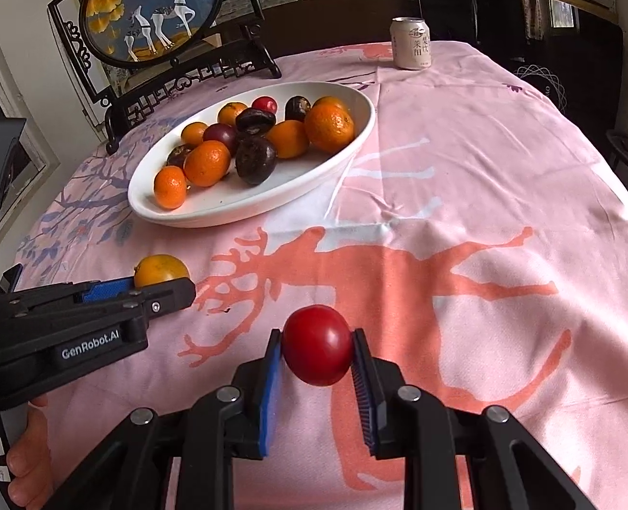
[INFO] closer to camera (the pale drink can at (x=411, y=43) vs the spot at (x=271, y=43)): the pale drink can at (x=411, y=43)
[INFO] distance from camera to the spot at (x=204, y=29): 43.7 cm
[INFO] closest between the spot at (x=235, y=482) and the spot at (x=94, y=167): the spot at (x=235, y=482)
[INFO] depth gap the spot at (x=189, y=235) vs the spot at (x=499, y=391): 12.3 cm
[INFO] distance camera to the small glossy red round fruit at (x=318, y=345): 10.5 cm
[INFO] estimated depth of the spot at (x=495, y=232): 16.6 cm
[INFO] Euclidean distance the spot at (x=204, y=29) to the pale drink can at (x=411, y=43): 40.0 cm
